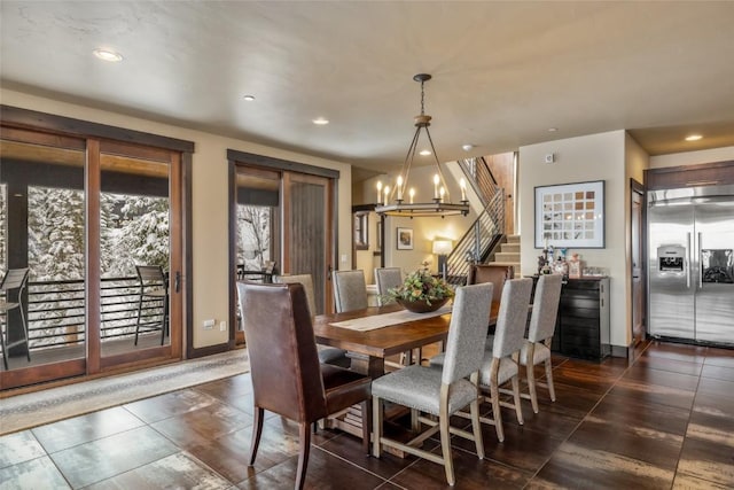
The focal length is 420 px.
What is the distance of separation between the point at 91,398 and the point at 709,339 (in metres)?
6.77

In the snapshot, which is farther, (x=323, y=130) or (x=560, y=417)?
(x=323, y=130)

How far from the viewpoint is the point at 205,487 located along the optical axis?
87.8 inches

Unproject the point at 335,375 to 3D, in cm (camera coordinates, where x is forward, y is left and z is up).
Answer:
(263, 20, -82)

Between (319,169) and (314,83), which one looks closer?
(314,83)

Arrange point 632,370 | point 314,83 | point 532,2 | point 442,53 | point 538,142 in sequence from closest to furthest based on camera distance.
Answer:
1. point 532,2
2. point 442,53
3. point 314,83
4. point 632,370
5. point 538,142

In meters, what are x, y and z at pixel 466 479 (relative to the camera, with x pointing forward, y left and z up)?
(2.28, -0.54, -1.27)

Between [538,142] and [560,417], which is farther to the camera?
[538,142]

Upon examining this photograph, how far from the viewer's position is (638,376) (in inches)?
160

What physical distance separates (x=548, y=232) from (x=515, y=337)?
300 centimetres

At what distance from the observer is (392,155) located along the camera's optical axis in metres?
6.11

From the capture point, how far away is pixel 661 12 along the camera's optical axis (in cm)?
238

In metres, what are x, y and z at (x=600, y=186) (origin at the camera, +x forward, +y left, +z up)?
(4.92, -2.73, 0.68)

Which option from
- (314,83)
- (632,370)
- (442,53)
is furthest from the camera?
(632,370)

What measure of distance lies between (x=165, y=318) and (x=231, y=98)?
98.2 inches

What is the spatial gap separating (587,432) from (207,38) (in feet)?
11.8

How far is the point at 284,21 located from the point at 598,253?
4358mm

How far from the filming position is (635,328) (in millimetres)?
5324

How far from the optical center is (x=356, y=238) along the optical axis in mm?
8242

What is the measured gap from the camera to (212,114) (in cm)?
418

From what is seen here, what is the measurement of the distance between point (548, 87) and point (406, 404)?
9.16 feet

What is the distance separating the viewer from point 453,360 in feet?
7.36

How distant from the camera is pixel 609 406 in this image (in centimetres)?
331
